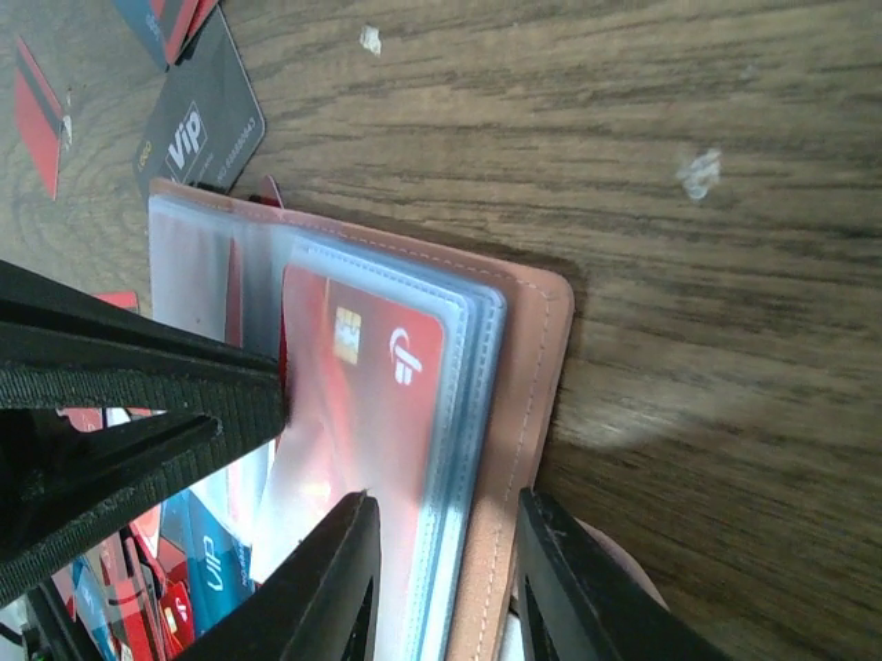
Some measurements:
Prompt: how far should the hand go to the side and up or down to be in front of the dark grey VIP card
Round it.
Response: Shift it 0.07 meters to the left and 0.06 meters up.

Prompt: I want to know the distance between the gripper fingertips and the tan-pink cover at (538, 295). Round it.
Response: Roughly 0.04 meters.

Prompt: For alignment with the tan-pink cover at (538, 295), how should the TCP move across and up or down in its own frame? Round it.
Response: To line the gripper up with the tan-pink cover at (538, 295) in its own frame, it should move 0.01 meters to the right and 0.04 meters up.

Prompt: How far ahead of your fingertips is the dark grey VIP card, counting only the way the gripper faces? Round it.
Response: Still 0.10 meters.

